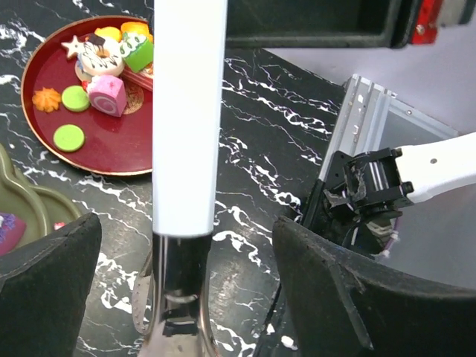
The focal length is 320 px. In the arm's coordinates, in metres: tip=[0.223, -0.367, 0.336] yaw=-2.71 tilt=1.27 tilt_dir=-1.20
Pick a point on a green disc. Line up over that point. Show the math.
Green disc: at (68, 137)
Going straight down, the gripper lands at: (185, 219)
Gap right in the image ≈ -0.126 m
Gap up in the image ≈ 0.205 m
Image right, in the arm's axes = (cos(yaw), sin(yaw)) = (cos(-2.71), sin(-2.71)) = (-0.908, -0.418)
Image up, in the arm's axes = (-sin(yaw), cos(yaw)) = (0.418, -0.908)
Move = gap right · image right + gap up · image up = -0.126 · (-0.908, -0.418) + 0.205 · (0.418, -0.908) = (0.200, -0.133) m
Target = tip + move = (0.223, -0.367) + (0.200, -0.133) = (0.423, -0.500) m
Distance to move = √(0.200² + (-0.133)²) = 0.240 m
Lined up already (within 0.02 m)? 0.240 ≥ 0.02, so no
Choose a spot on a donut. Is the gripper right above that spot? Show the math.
Donut: at (97, 56)
Going straight down, the gripper lands at: (185, 219)
Gap right in the image ≈ -0.092 m
Gap up in the image ≈ 0.314 m
Image right, in the arm's axes = (cos(yaw), sin(yaw)) = (cos(-2.71), sin(-2.71)) = (-0.908, -0.418)
Image up, in the arm's axes = (-sin(yaw), cos(yaw)) = (0.418, -0.908)
Move = gap right · image right + gap up · image up = -0.092 · (-0.908, -0.418) + 0.314 · (0.418, -0.908) = (0.215, -0.247) m
Target = tip + move = (0.223, -0.367) + (0.215, -0.247) = (0.438, -0.614) m
Distance to move = √(0.215² + (-0.247)²) = 0.327 m
Lined up (within 0.02 m)? 0.327 ≥ 0.02, so no
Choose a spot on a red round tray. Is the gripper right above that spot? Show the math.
Red round tray: at (111, 149)
Going straight down, the gripper lands at: (185, 219)
Gap right in the image ≈ -0.062 m
Gap up in the image ≈ 0.196 m
Image right, in the arm's axes = (cos(yaw), sin(yaw)) = (cos(-2.71), sin(-2.71)) = (-0.908, -0.418)
Image up, in the arm's axes = (-sin(yaw), cos(yaw)) = (0.418, -0.908)
Move = gap right · image right + gap up · image up = -0.062 · (-0.908, -0.418) + 0.196 · (0.418, -0.908) = (0.138, -0.152) m
Target = tip + move = (0.223, -0.367) + (0.138, -0.152) = (0.361, -0.519) m
Distance to move = √(0.138² + (-0.152)²) = 0.205 m
Lined up (within 0.02 m)? 0.205 ≥ 0.02, so no
